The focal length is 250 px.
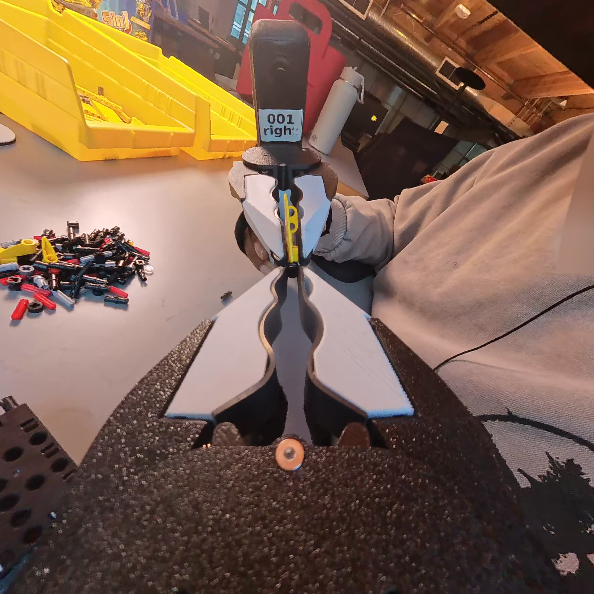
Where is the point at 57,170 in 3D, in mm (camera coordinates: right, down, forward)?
(-273, -144, 284)

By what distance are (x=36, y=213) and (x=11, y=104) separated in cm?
19.1

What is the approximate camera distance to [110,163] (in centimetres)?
34.3

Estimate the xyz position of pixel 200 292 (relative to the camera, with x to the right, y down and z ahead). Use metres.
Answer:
(-0.099, -0.005, 0.255)

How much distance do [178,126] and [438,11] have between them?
6.587 meters

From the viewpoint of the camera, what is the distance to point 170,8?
8.037ft

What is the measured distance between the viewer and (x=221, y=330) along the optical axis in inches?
3.57

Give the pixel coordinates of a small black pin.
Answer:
[291, 273]

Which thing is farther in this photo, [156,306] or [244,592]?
[156,306]

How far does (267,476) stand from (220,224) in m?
0.362

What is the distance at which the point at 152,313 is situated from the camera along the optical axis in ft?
0.700

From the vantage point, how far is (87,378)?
0.523 ft

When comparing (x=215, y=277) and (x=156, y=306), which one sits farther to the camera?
(x=215, y=277)

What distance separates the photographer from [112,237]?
25.1 cm

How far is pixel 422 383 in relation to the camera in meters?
0.072

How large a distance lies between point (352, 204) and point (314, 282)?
0.922 feet

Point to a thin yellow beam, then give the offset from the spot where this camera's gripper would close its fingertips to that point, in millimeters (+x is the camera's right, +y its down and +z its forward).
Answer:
[290,225], offset (-4, -31, 4)

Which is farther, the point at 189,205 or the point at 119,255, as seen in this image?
the point at 189,205

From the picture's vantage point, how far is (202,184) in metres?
0.428
